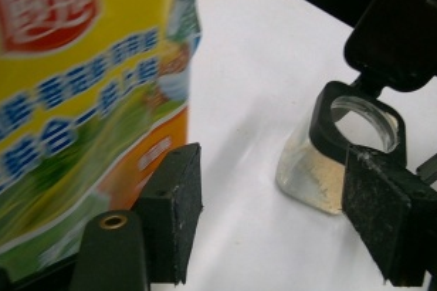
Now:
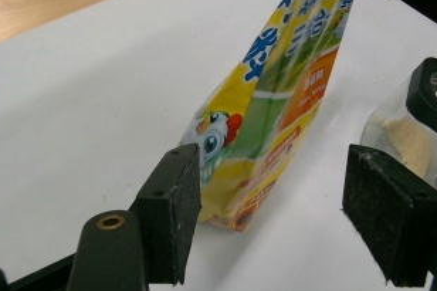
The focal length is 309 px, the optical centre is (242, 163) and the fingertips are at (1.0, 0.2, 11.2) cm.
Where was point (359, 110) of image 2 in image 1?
[275, 136]
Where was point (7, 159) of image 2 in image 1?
out of view
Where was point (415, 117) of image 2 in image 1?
[317, 151]
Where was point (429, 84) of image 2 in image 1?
[329, 113]
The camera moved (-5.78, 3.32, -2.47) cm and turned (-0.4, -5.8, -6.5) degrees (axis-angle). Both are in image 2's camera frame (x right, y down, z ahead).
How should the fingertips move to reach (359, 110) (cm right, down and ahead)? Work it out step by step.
In image 1: (275, 136)
Lens distortion: small
Corrected for the turn = (275, 136) rotated by (0.4, 5.8, 6.5) degrees = (310, 139)
Shift in x = 310 - 359 = -49 px
Pixels from centre = 310 - 242 = 68 px
Depth = (focal length * move right - pixels from centre * move ahead) / shift = (309 * (-5.78) - 68 * (-2.47)) / (-49) = (-1786.02 - (-167.96)) / (-49) = -1618.06 / (-49) = 33.0 cm
Right of the camera = (x - centre x) * depth / focal length = (359 - 242) * 33.0 / 309 = 12.5 cm
Down from the camera = (y - centre y) * depth / focal length = (110 - 163) * 33.0 / 309 = -5.7 cm
From the fingertips = (right, down, depth) - fingertips = (12.5, -5.7, 33.0) - (1.0, 0.2, 11.2) = (11.5, -5.9, 21.8) cm
Between the fingers? no
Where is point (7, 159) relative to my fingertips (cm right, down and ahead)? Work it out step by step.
In image 1: out of view, so can't triangulate
Estimated depth ≈ 20.3 cm
Right of the camera ≈ -15.6 cm
Down from the camera ≈ -0.3 cm
From the fingertips = (right, down, depth) - fingertips = (-15.6, -0.3, 20.3) - (1.0, 0.2, 11.2) = (-16.6, -0.5, 9.1) cm
Between the fingers? no
